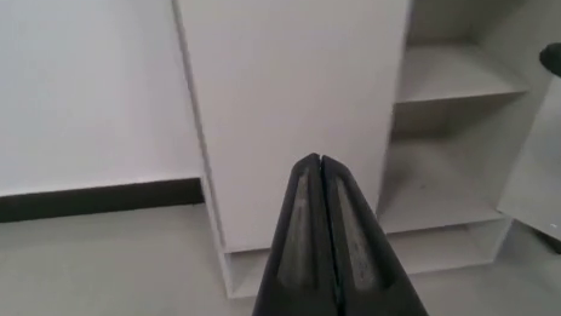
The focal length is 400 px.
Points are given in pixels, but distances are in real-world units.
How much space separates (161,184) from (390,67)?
0.45 meters

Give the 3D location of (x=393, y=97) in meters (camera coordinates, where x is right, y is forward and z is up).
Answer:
(0.105, 0.370, 0.056)

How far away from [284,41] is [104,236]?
46.8cm

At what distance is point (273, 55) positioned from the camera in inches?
12.91

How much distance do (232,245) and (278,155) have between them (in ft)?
0.46

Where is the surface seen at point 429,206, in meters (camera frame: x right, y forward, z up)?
(0.199, 0.521, -0.065)

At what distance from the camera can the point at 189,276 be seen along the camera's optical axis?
0.56m

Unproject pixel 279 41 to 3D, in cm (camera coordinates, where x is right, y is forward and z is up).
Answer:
(-0.1, 32.3, 9.2)

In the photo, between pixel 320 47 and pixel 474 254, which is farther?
pixel 474 254

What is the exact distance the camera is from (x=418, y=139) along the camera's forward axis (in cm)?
64.0

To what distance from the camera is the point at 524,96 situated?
1.445 feet

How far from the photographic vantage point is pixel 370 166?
41.7 centimetres

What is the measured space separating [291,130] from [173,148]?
12.45 inches

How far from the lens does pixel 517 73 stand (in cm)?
44.8

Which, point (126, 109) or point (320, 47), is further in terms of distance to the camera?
point (126, 109)

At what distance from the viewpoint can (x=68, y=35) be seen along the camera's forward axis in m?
0.51

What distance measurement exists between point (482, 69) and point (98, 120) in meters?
0.52

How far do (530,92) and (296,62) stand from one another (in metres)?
0.28

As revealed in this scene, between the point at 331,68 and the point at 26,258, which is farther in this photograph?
the point at 26,258

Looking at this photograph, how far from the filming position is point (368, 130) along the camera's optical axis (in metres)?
0.39

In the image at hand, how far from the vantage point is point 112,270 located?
22.47 inches
